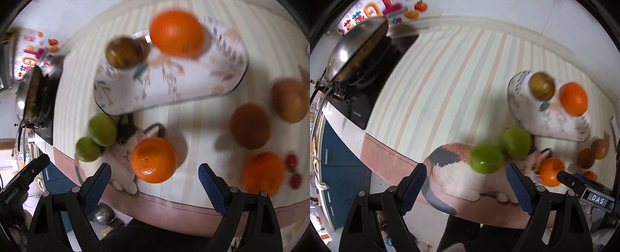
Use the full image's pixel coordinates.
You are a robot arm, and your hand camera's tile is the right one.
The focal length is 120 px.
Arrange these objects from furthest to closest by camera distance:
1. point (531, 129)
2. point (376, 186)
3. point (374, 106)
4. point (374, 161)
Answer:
point (376, 186) → point (374, 106) → point (374, 161) → point (531, 129)

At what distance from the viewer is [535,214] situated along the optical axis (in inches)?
1.81

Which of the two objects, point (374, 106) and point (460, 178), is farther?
point (374, 106)

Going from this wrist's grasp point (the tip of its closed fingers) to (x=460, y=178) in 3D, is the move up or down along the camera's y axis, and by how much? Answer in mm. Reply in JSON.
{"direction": "down", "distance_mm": 60}

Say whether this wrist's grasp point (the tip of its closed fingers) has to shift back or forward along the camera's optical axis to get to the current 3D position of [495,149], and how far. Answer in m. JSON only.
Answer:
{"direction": "forward", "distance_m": 0.064}

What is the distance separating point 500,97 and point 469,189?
0.686 ft

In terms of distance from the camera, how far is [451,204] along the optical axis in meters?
0.218

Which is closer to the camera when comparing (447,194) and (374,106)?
(447,194)

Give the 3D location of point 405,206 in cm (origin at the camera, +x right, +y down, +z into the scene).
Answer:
(-4.1, 5.1, 6.1)

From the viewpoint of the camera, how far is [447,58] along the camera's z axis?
288 millimetres

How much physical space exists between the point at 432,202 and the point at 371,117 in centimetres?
29.6

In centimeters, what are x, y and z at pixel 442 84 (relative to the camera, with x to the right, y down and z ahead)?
(-5.6, -11.4, 27.2)

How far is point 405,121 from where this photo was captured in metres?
0.262

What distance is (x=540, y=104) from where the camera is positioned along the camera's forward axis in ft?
0.774

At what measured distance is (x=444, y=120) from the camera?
25.4cm

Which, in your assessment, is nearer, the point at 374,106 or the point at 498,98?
the point at 498,98

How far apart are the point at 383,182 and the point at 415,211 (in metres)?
0.457

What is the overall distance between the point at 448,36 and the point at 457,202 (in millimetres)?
489

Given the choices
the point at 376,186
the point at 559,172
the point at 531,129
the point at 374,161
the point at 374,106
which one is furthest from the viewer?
the point at 376,186

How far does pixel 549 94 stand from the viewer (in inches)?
7.56

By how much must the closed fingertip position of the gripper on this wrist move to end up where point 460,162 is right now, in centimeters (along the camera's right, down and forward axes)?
(-1.0, 2.8, 10.4)

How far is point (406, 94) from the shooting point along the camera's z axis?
0.907 feet

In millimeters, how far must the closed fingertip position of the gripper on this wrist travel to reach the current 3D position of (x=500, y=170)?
126

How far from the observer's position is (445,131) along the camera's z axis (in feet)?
0.818

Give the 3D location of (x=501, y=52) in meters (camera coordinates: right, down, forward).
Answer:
(0.104, -0.230, 0.280)

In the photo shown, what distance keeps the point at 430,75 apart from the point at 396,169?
0.255 metres

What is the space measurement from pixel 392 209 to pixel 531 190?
3.59 inches
